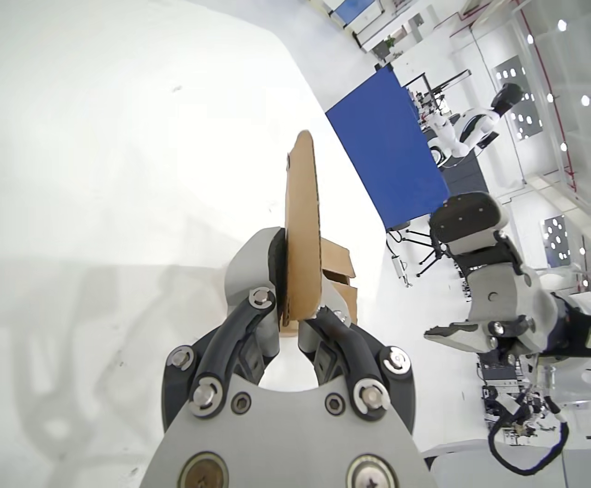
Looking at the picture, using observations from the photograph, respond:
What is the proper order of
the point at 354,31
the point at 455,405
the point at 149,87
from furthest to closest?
1. the point at 354,31
2. the point at 455,405
3. the point at 149,87

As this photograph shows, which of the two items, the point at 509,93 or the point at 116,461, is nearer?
the point at 116,461

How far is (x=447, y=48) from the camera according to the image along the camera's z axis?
5468mm

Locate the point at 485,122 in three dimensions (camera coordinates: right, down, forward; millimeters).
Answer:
(1567, -1009, 1629)

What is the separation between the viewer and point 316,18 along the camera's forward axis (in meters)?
3.613

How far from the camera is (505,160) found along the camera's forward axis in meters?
5.675

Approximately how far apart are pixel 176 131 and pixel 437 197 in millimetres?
1047

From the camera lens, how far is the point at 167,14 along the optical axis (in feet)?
0.841

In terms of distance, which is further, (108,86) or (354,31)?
(354,31)

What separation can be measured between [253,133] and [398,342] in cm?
233.8

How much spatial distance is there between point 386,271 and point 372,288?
212.5 cm

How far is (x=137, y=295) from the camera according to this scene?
0.153 metres

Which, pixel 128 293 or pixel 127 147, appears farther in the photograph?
pixel 127 147

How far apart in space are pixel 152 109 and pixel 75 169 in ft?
0.327

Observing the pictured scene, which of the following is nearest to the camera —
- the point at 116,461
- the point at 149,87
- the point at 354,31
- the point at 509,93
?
the point at 116,461

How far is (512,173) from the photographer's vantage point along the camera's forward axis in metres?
5.689

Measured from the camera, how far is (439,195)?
3.032 feet

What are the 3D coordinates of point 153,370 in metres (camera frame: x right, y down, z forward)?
(-0.092, 0.083, 0.146)

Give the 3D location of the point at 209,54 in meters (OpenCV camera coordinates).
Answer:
(-0.110, -0.274, 0.295)

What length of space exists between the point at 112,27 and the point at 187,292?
275 millimetres

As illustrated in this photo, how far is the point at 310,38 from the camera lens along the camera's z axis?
297.3cm

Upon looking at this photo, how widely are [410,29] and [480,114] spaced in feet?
21.312

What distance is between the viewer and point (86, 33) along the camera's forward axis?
0.174m
